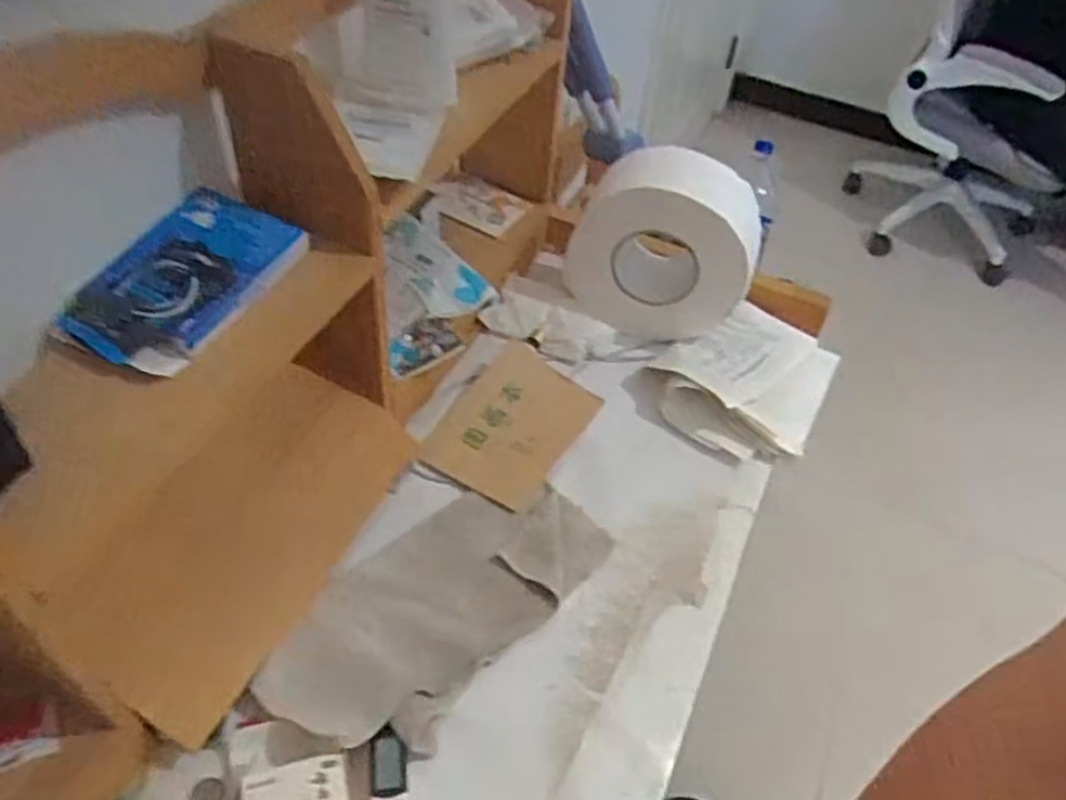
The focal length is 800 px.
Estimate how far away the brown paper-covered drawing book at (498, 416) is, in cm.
85.8
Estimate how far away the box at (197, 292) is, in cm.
57.9
